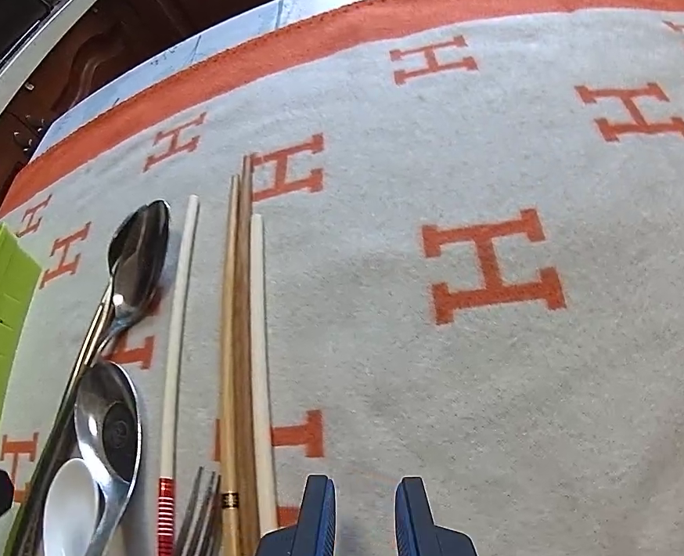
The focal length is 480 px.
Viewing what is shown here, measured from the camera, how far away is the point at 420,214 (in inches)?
7.62

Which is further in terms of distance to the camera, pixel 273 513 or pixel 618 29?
pixel 618 29

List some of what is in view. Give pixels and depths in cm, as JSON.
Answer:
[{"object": "fork", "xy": [192, 535], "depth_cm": 15.1}, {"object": "chopsticks", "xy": [239, 340], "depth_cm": 18.6}]

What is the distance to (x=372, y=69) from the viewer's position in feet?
0.882

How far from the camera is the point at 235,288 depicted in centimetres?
20.3

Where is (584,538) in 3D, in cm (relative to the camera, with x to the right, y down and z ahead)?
(6.9, 7.0, 10.8)

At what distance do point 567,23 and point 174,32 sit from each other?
2.755 feet

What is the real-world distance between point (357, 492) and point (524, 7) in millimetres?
298

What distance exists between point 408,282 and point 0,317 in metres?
0.266

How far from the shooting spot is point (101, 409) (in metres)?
0.200

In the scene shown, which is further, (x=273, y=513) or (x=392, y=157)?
(x=392, y=157)

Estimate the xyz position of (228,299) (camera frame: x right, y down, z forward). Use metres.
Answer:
(-0.048, 0.008, 0.202)

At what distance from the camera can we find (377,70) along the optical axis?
26.7 cm

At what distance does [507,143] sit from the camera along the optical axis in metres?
0.199

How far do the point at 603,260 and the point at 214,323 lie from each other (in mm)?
158

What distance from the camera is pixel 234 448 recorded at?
161 mm

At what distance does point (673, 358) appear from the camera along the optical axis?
0.126m

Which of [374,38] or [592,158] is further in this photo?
[374,38]
